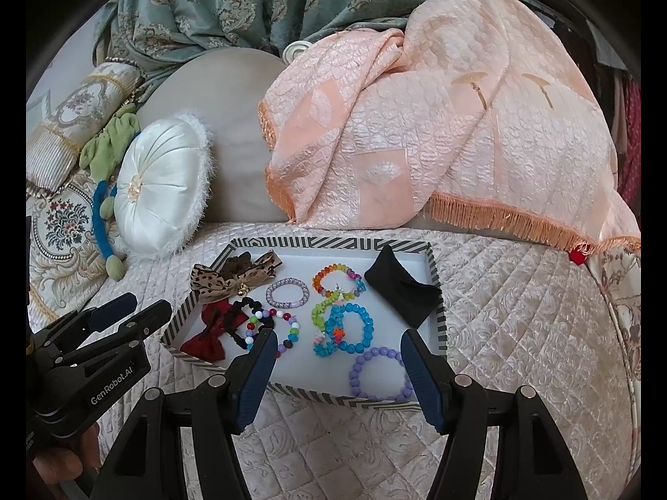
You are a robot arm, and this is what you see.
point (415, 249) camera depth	13.0 in
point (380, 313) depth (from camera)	11.1 in
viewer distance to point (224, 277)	13.1 in
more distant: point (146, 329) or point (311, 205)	Point (311, 205)
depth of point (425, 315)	9.6 in
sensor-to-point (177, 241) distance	17.2 in
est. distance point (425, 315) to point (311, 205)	12.2 in
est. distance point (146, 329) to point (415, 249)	13.0 in
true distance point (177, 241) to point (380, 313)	17.6 in
